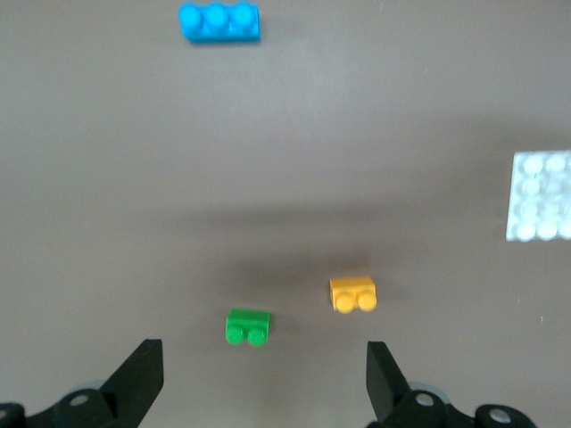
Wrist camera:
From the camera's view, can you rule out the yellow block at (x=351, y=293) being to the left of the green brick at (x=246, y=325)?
Yes

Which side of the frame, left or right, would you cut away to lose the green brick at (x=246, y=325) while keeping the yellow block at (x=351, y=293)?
Left

